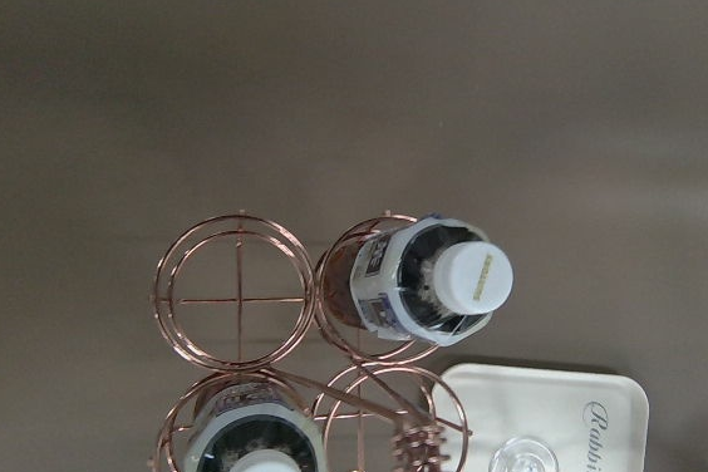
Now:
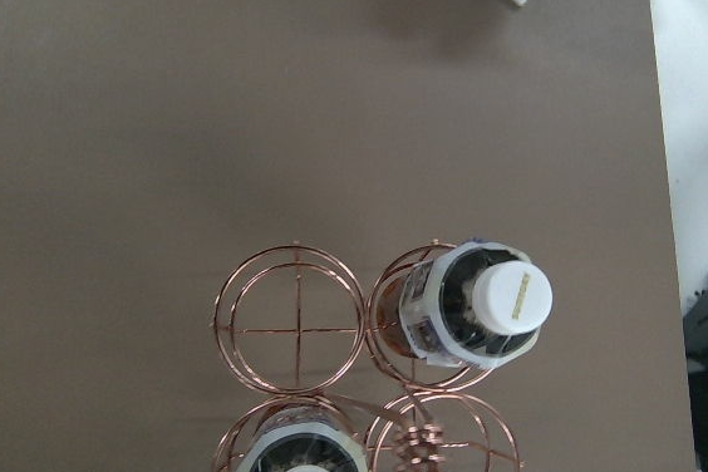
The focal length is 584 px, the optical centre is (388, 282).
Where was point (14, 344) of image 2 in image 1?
out of view
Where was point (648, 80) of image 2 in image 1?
out of view
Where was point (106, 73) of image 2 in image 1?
out of view
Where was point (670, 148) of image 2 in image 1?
out of view
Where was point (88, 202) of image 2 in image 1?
out of view
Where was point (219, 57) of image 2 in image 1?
out of view
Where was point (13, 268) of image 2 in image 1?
out of view
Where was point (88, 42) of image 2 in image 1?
out of view
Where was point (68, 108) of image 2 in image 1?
out of view
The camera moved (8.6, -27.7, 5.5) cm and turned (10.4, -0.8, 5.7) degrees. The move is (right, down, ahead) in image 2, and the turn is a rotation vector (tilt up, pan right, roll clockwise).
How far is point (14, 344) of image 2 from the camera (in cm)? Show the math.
Same point in image 1: out of view, so can't triangulate
Depth: about 48.7 cm
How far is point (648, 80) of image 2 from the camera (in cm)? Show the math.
Same point in image 1: out of view, so can't triangulate
Depth: about 63.0 cm
